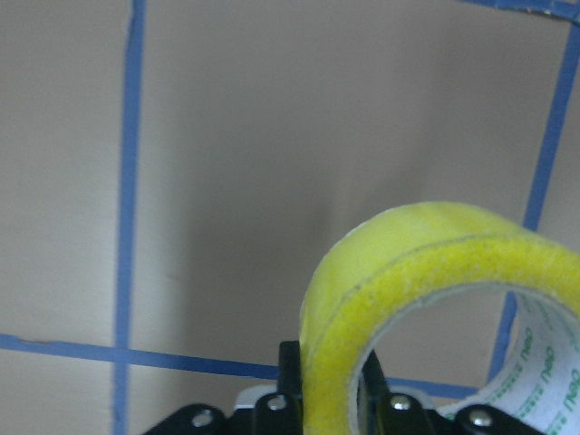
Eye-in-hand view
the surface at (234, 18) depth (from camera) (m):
0.231
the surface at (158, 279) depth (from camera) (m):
0.258
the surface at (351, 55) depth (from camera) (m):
0.237
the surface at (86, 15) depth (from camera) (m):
0.228
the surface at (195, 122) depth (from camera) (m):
0.241
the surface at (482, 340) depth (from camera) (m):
0.274
